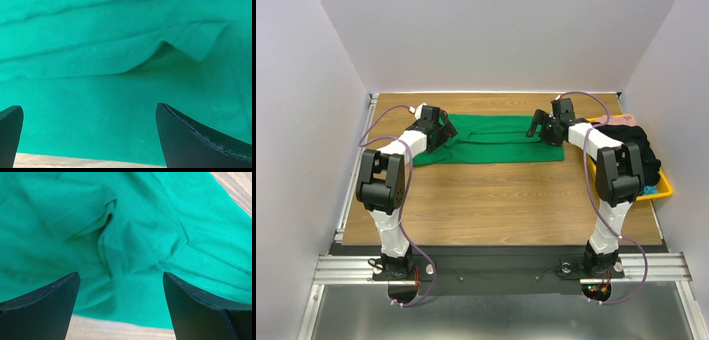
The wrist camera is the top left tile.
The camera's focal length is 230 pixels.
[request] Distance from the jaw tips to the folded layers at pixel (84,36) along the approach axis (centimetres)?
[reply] 8.3 cm
